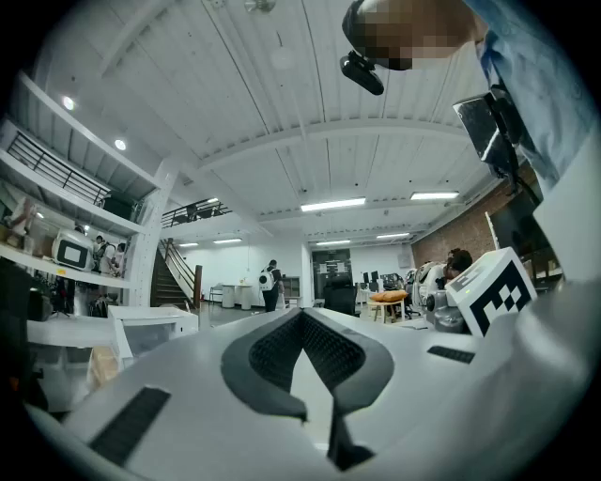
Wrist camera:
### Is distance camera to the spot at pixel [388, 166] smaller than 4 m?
Yes.

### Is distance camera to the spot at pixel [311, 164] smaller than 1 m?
No.

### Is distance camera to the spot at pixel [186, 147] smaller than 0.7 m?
No.

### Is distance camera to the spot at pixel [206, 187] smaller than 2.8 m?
Yes.

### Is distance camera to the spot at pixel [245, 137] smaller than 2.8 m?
Yes.

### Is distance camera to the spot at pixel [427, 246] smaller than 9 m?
Yes.

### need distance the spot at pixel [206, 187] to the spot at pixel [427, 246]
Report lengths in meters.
Looks like 6.93 m.

